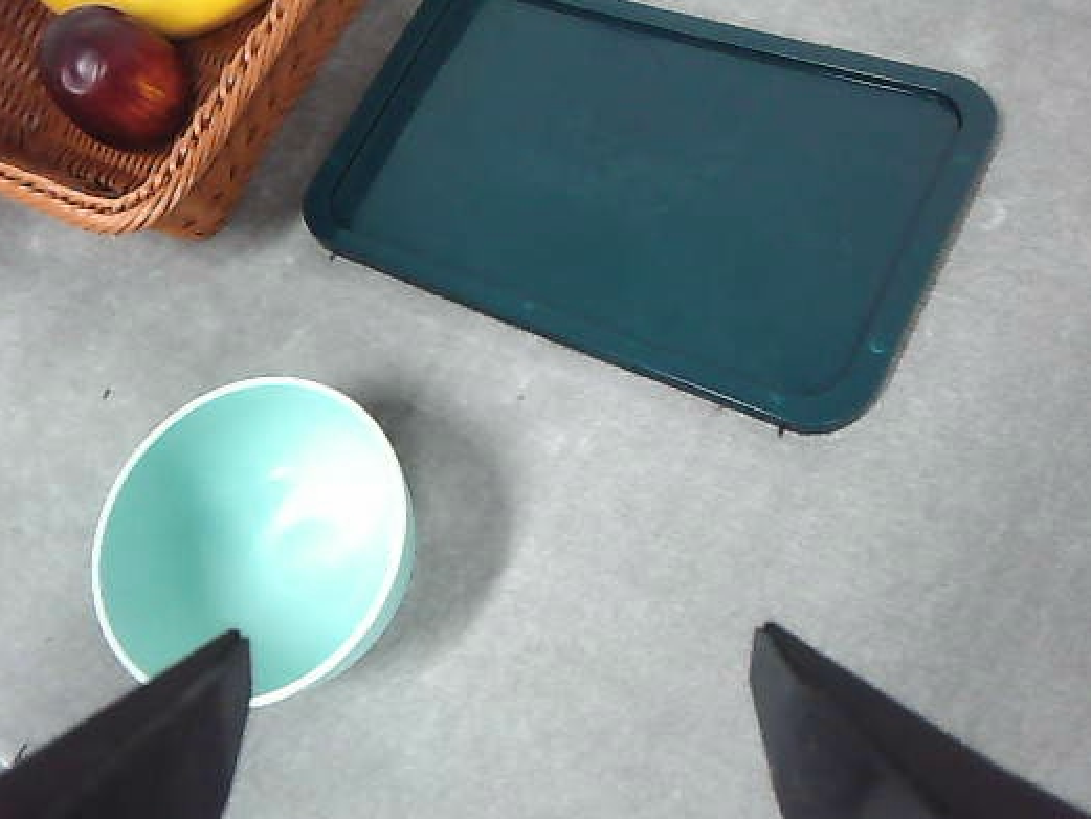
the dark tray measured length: 27.1 centimeters
